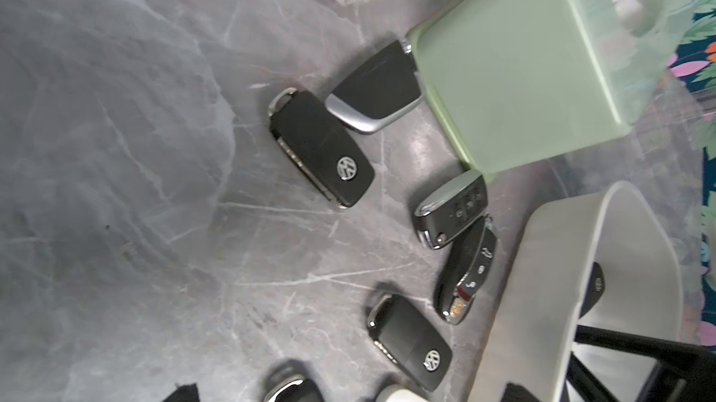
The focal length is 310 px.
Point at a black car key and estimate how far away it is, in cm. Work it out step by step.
Position in the image: (316, 143)
Opposite edges: (276, 97), (363, 194)
Span in the image = √((363 - 276)² + (194 - 97)²) = 130 px
Actual span ≈ 7.1 cm
Depth = focal length × actual span / span in the image = 310 × 7.1 / 130 = 16.9 cm
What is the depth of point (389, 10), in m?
0.220
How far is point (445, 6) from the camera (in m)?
0.245
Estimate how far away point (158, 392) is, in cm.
14.2
